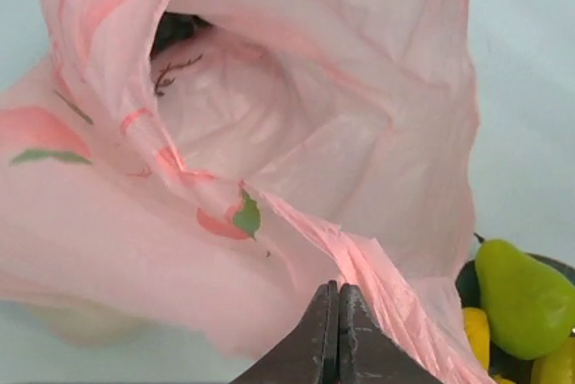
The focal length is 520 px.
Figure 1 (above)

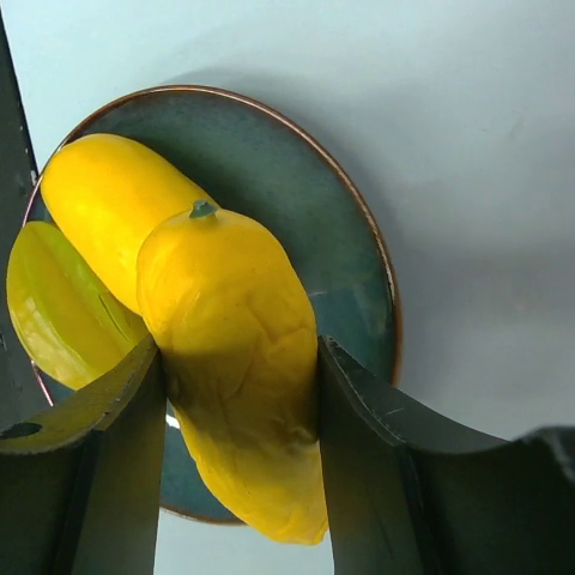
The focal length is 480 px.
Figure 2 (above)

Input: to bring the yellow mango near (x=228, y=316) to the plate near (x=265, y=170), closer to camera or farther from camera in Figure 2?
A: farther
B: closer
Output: A
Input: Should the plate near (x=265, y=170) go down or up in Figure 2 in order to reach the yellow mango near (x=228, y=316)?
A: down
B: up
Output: A
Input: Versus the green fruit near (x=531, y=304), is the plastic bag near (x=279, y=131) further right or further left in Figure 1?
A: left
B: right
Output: A
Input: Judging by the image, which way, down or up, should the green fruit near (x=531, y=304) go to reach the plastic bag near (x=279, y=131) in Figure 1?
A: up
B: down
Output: A
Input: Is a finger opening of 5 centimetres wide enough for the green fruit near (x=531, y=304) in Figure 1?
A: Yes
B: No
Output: B
